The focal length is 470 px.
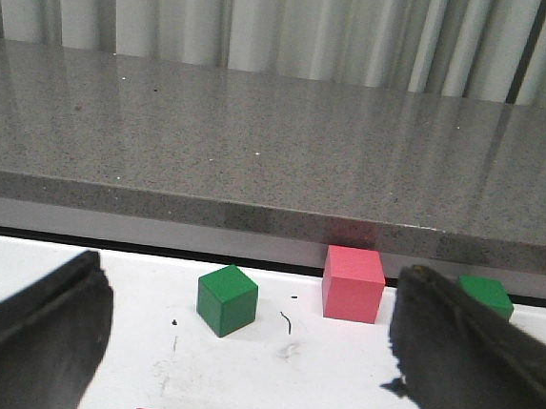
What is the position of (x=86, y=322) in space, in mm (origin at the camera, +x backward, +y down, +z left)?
(-95, 24, 38)

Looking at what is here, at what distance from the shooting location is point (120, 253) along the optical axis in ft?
2.006

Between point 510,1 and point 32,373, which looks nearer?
point 32,373

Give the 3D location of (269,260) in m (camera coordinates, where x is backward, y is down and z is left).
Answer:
(-0.614, 0.073, 0.005)

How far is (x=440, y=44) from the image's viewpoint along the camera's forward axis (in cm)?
107.8

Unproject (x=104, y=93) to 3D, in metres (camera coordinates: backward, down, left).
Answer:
(-0.858, -0.206, 0.314)

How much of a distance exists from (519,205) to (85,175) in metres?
0.577

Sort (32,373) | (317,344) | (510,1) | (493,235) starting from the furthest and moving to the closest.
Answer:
1. (510,1)
2. (493,235)
3. (317,344)
4. (32,373)

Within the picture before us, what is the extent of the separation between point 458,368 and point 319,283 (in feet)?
1.707

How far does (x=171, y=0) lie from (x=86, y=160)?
0.608 metres

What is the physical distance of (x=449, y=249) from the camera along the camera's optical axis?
57.4 cm

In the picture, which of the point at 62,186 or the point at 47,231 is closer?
the point at 62,186

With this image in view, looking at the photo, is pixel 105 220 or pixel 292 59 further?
pixel 292 59

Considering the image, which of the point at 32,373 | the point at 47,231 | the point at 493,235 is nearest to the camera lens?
the point at 32,373

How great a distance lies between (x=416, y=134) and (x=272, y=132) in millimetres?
271

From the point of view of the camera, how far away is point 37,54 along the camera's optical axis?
104.0cm

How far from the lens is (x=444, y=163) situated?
74.8 centimetres

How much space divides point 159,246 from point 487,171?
510 mm

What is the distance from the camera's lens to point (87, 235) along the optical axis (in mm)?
616

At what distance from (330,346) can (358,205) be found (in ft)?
0.589

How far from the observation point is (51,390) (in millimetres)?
85

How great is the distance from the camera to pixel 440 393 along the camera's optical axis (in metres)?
0.094

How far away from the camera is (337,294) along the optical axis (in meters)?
0.532
